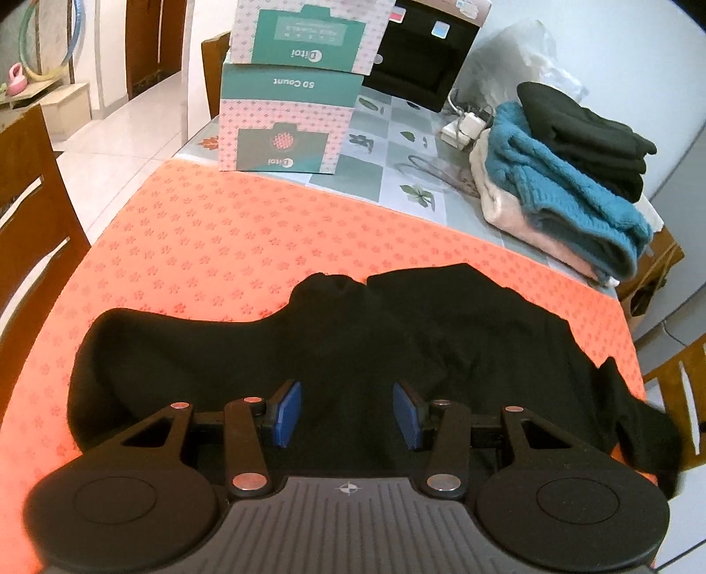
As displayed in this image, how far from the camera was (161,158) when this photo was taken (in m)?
1.53

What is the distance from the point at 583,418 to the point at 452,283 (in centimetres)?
22.5

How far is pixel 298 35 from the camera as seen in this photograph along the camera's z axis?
25.1 cm

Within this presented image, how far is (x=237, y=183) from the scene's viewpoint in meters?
0.37

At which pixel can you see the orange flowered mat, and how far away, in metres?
(247,247), 0.323 metres

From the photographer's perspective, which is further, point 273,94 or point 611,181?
point 611,181

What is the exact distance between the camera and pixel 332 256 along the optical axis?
34.5 centimetres

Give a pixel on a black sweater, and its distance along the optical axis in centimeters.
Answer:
[353,353], 25.1 centimeters

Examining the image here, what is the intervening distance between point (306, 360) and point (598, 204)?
458 mm

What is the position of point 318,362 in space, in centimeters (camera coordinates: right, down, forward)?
(-2.2, 4.1, 24.6)

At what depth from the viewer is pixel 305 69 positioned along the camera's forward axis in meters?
0.29

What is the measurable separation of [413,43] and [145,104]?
93.08 inches

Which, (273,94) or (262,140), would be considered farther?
(262,140)

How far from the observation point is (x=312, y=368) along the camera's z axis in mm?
245

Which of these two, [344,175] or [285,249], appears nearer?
[285,249]

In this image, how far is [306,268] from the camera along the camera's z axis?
32.8 centimetres

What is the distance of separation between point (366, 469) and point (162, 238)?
293mm

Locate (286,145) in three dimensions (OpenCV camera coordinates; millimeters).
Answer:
(-77, -203, 375)

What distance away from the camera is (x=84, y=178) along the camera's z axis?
1318 millimetres
